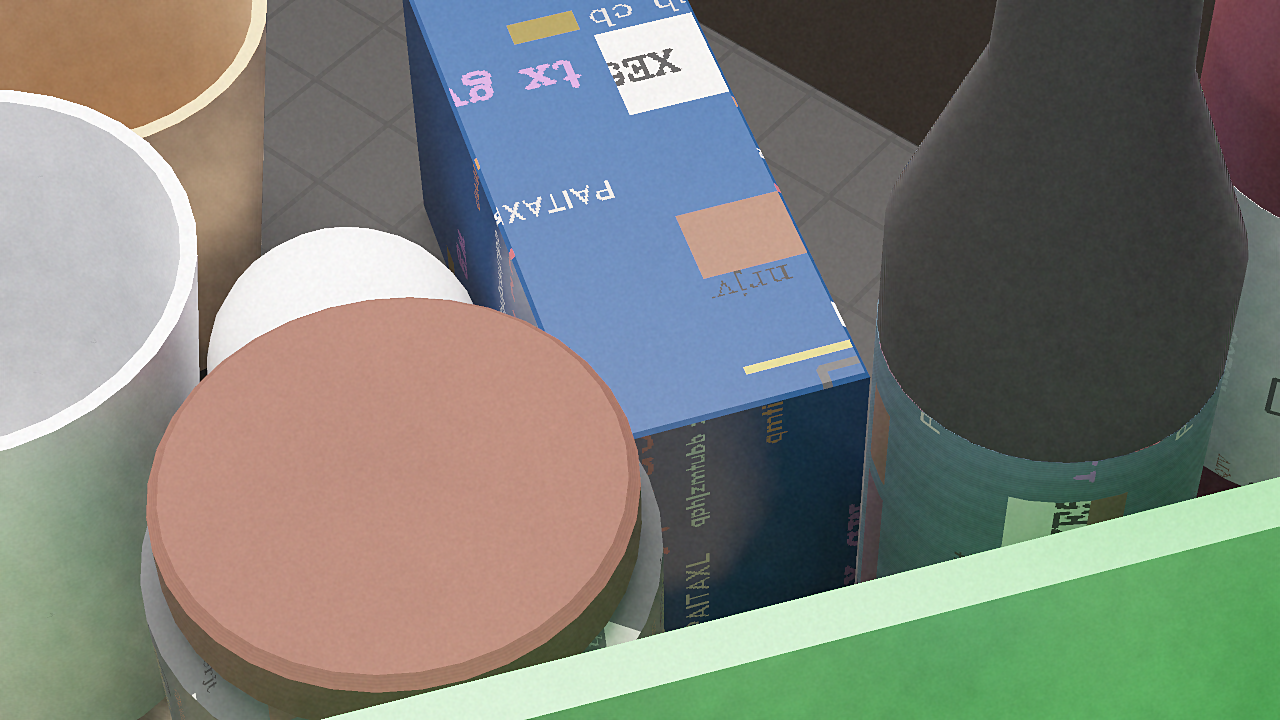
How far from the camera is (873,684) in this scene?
46.4 cm

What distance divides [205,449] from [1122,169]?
0.523 ft

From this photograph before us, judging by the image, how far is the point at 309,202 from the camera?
2.215ft

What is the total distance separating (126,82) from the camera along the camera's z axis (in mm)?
644

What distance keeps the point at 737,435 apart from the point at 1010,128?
11.9 centimetres

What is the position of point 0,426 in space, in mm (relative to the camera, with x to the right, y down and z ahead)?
(-131, 14, 597)

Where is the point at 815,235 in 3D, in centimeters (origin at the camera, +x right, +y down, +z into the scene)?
(4.0, -2.9, 66.6)

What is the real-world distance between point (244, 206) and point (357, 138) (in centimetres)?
7.9

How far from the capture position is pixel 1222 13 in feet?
1.67

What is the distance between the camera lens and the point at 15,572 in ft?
1.71

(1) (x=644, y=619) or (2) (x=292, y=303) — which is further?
(2) (x=292, y=303)

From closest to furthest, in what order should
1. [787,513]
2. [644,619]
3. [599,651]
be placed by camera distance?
1. [599,651]
2. [644,619]
3. [787,513]

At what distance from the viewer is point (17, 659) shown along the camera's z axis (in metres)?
0.55

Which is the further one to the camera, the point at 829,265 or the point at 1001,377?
the point at 829,265

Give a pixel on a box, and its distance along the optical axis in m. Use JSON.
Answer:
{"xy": [652, 274], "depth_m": 0.562}

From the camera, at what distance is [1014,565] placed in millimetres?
460

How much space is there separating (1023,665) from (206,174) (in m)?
0.21

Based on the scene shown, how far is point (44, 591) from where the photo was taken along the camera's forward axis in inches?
20.84
